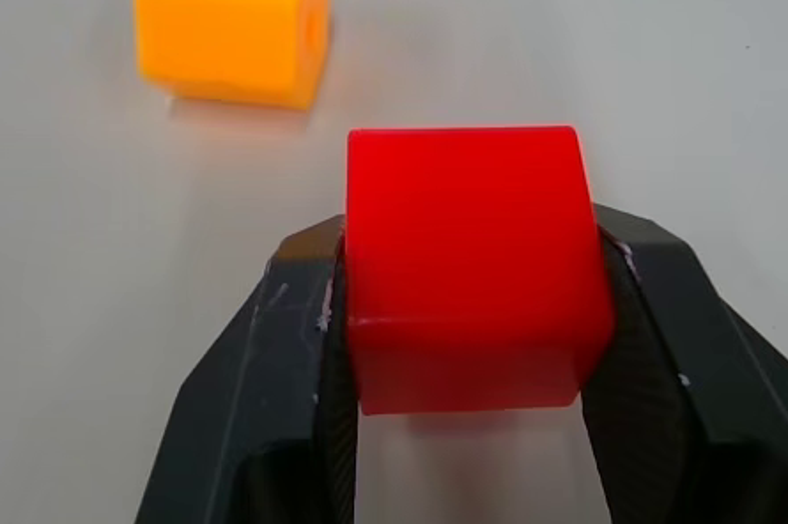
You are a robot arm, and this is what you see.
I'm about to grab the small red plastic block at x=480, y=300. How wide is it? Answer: 28 millimeters.
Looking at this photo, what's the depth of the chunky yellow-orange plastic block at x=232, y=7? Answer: 123 millimeters.
